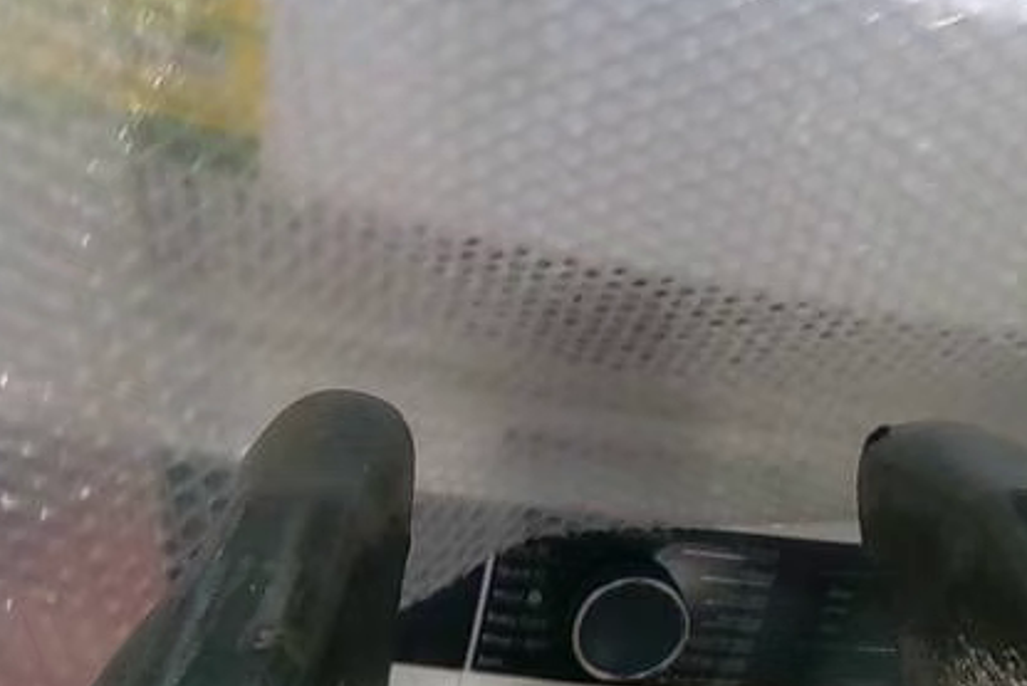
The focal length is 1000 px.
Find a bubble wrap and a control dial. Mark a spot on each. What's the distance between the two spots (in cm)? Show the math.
Bubble wrap: pixel (676, 117), depth: about 25.6 cm
Control dial: pixel (632, 615), depth: about 40.7 cm
Gap in the image plane: about 16.8 cm
Depth gap = 40.7 - 25.6 = 15.1 cm
Distance = sqrt(gap in the image plane^2 + depth gap^2) = sqrt(16.8^2 + 15.1^2) = 22.6 cm
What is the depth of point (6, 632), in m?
0.291
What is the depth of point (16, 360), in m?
0.264
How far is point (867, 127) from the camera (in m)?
0.260
